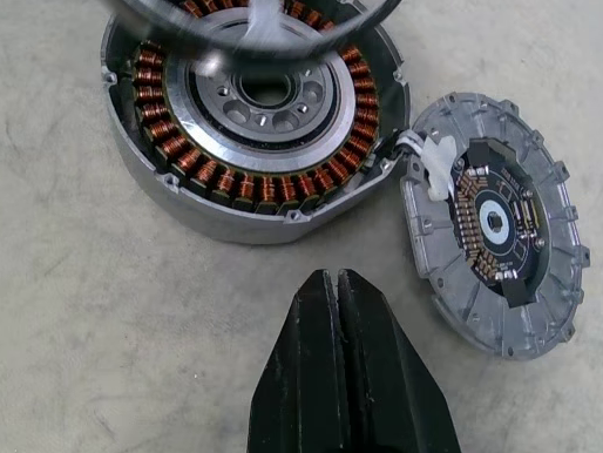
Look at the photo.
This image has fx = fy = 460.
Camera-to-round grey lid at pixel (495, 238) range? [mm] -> 124 mm
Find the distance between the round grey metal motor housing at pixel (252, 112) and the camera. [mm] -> 109 mm
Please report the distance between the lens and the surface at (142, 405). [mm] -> 94 mm
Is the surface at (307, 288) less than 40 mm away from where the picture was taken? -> no
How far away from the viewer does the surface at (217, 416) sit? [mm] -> 97 mm
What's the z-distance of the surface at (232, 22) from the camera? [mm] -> 115 mm
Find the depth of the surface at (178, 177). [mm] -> 98 mm
